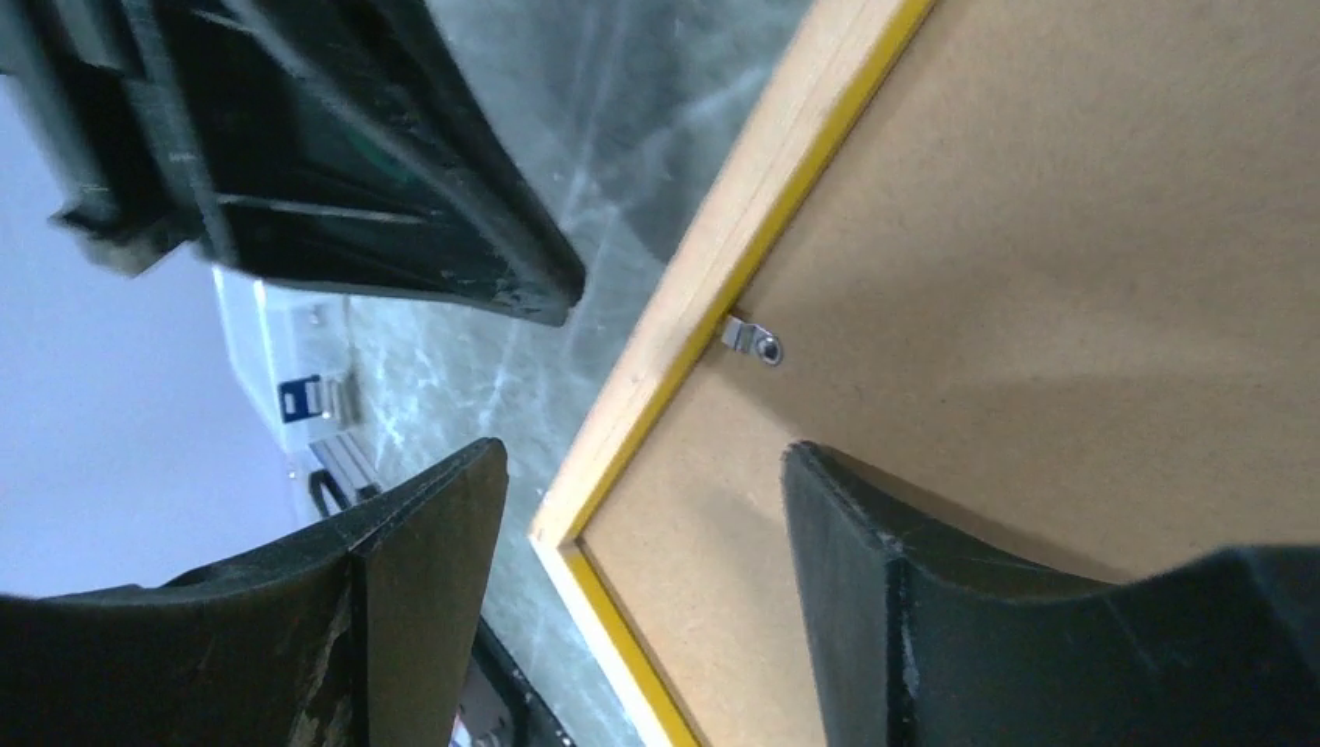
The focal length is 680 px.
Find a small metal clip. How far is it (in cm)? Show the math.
Location: (749, 338)
Edges: (723, 327), (782, 353)
Size in the image = √((782 - 723)² + (353 - 327)²) = 64 px
True size ≈ 1.5 cm
Distance = focal length × true size / size in the image = 680 × 1.5 / 64 = 15.9 cm
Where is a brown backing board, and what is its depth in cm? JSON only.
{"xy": [1032, 291], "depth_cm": 10.9}
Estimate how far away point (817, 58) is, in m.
0.12
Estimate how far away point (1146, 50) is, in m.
0.09
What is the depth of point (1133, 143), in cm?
9.5
